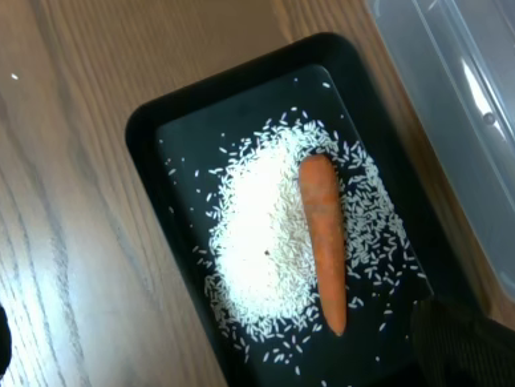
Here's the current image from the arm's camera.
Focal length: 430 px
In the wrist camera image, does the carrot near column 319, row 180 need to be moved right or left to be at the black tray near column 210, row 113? left
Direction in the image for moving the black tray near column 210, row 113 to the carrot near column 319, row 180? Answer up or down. down
